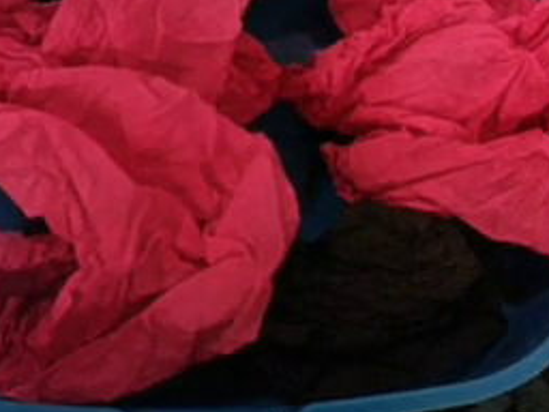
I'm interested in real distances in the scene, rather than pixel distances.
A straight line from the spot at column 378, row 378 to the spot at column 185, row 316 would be 1in long.
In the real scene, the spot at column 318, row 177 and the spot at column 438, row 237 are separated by 1in, point to point.
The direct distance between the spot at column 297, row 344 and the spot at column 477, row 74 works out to 2in.
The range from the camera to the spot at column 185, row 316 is 3in.
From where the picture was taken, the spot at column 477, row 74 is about 4in away.
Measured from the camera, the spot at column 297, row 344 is 4in away.
